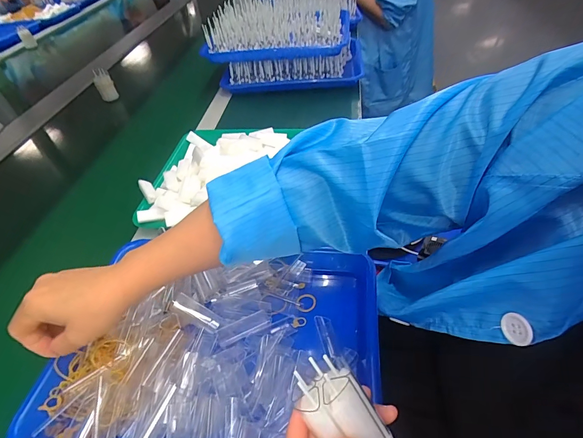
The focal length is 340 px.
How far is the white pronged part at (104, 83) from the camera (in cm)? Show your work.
Opposite edges: (96, 69), (113, 101)
Actual size ≈ 9.1 cm
Size in the image = √((113 - 96)² + (101 - 69)²) = 36 px
Distance = focal length · actual size / size in the image = 340 · 9.1 / 36 = 85.9 cm
